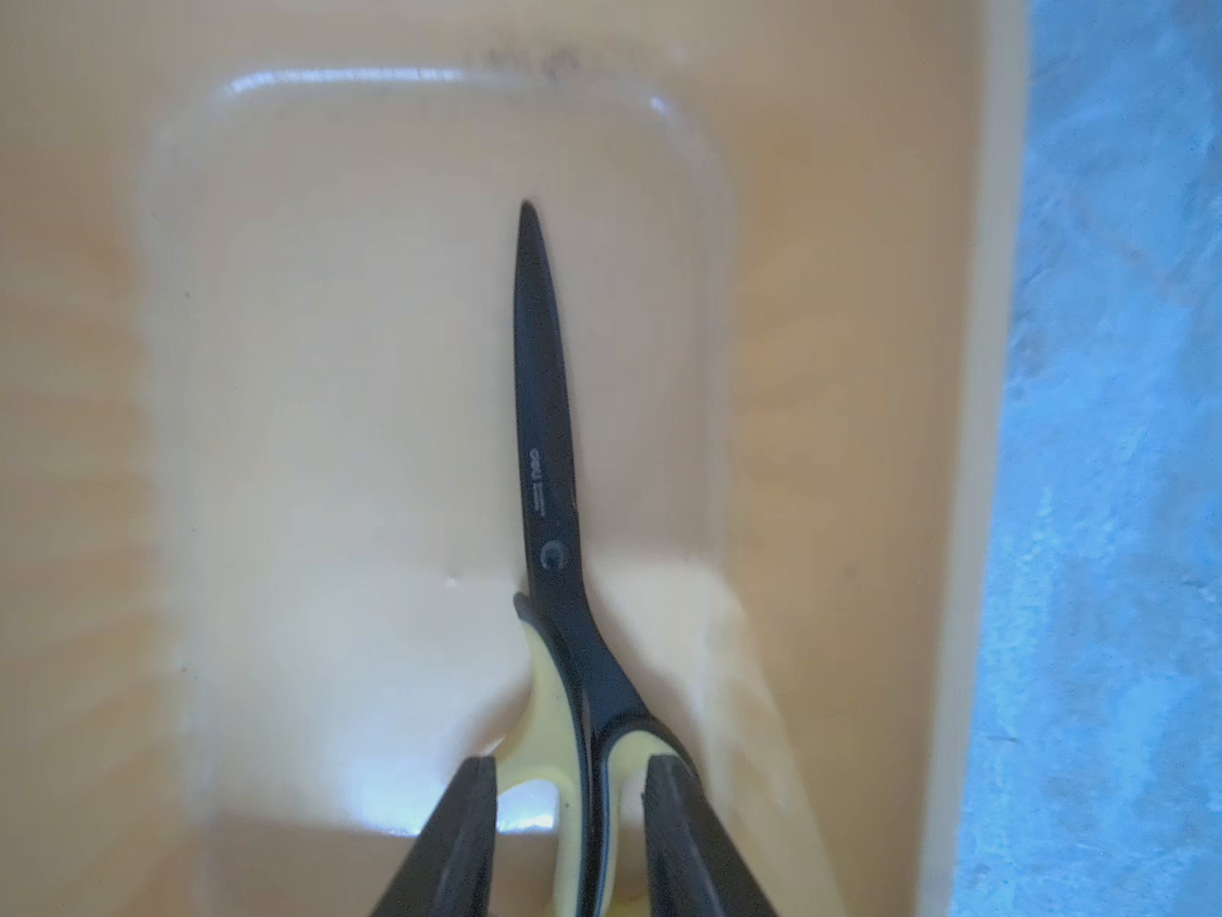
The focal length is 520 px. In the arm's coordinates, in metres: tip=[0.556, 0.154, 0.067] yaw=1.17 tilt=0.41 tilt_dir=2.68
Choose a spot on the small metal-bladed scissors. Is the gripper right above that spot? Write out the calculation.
Small metal-bladed scissors: pixel (584, 740)
Spot straight below the gripper: (572, 691)
Error right in the picture ≈ 0.003 m
Error up in the picture ≈ -0.012 m
Picture right, in the arm's axes = (cos(yaw), sin(yaw)) = (cos(1.17), sin(1.17)) = (0.390, 0.921)
Picture up, in the arm's axes = (-sin(yaw), cos(yaw)) = (-0.921, 0.390)
Move = error right × picture right + error up × picture up = 0.003 × (0.390, 0.921) + (-0.012) × (-0.921, 0.390) = (0.012, -0.002) m
Target = tip + move = (0.556, 0.154) + (0.012, -0.002) = (0.568, 0.152) m
Distance to move = √(0.012² + (-0.002)²) = 0.012 m
Lined up (within 0.02 m)? 0.012 < 0.02, so yes
